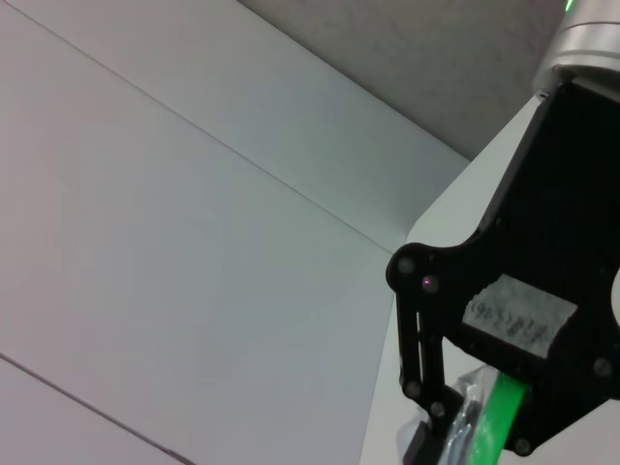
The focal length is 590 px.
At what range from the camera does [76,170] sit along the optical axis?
57.8 cm

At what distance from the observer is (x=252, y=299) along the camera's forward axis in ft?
1.926

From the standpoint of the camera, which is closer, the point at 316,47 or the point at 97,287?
the point at 97,287

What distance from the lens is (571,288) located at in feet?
0.566

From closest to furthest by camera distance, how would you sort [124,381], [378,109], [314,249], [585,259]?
[585,259] → [124,381] → [314,249] → [378,109]

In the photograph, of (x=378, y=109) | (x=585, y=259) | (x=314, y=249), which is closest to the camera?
(x=585, y=259)

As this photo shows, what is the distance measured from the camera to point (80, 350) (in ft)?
1.557

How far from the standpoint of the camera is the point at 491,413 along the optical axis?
0.569 ft

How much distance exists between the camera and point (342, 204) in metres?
0.754

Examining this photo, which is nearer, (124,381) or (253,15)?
(124,381)

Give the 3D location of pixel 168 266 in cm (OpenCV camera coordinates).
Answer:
(-12.9, 3.0, 56.2)

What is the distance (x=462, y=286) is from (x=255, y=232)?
47.7cm

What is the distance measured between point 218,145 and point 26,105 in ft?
0.671

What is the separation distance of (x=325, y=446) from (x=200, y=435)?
117 millimetres

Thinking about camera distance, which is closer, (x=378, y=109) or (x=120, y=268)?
(x=120, y=268)

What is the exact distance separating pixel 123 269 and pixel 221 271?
0.097 meters

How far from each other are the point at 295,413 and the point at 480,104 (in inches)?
23.23

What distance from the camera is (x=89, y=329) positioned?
1.601ft

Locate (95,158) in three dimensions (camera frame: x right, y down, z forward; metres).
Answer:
(-0.210, -0.077, 0.599)

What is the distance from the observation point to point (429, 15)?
2.777 feet

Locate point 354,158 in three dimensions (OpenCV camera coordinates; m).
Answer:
(0.071, -0.107, 0.823)

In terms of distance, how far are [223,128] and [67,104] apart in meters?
0.181

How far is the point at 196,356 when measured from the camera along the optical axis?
521mm
